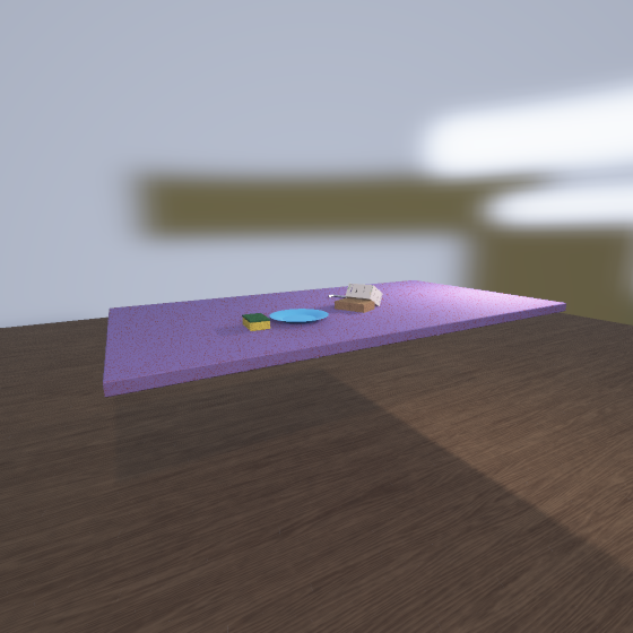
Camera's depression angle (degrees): 13°
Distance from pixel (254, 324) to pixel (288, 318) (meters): 0.155m
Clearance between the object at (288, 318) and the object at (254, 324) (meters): 0.024m
